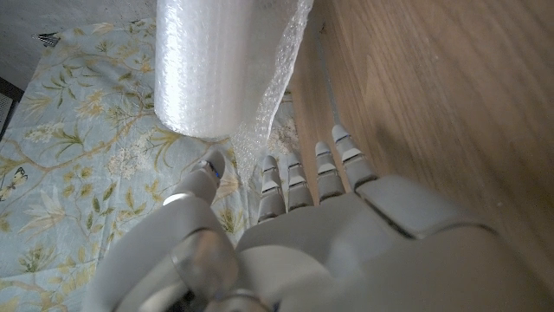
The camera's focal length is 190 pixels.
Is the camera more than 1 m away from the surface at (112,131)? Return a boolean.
false

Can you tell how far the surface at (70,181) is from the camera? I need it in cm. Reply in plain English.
From where the picture was taken, the surface at (70,181) is about 51.1 cm away.

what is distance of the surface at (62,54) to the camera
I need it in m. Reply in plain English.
Along the camera's viewing axis, the surface at (62,54) is 0.710 m out.

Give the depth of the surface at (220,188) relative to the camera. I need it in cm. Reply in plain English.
The surface at (220,188) has a depth from the camera of 49.4 cm.

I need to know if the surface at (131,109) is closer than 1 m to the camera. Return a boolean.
true

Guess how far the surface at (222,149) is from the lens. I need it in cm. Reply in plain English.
The surface at (222,149) sits 54.9 cm from the camera.

